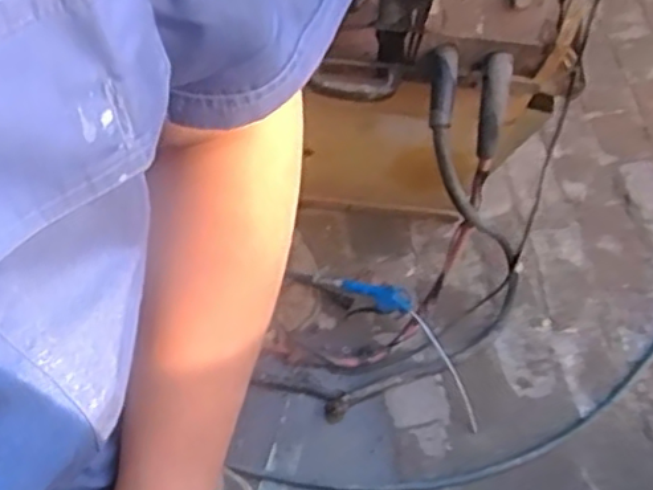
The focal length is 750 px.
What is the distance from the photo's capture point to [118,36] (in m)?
0.22

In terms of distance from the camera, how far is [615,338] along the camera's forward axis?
1.58 m

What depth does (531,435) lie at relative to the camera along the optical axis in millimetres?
1449

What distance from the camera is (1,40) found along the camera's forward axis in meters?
0.20

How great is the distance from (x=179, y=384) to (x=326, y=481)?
1052mm

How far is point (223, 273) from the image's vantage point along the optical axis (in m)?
0.39

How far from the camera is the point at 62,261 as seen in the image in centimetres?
27.5

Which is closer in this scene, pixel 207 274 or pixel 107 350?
pixel 107 350

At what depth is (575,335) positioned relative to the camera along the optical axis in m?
1.57

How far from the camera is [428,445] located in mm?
1410

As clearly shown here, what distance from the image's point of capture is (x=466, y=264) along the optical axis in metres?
1.60

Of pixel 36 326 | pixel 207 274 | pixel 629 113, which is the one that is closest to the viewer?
pixel 36 326

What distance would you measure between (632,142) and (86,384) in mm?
1740

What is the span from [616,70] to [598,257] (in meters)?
0.50

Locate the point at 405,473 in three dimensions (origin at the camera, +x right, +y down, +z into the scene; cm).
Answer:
(14.4, 42.6, 137.6)

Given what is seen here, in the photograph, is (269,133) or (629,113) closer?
(269,133)

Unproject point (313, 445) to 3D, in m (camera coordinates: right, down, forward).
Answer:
(-0.027, 0.384, 1.398)

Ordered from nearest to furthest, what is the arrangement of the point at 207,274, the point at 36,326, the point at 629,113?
the point at 36,326 → the point at 207,274 → the point at 629,113

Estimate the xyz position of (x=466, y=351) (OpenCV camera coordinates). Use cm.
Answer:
(26.8, 21.6, 151.4)

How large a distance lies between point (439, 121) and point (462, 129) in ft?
0.41

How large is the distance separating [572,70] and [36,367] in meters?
1.21

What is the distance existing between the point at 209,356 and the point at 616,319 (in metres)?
1.37
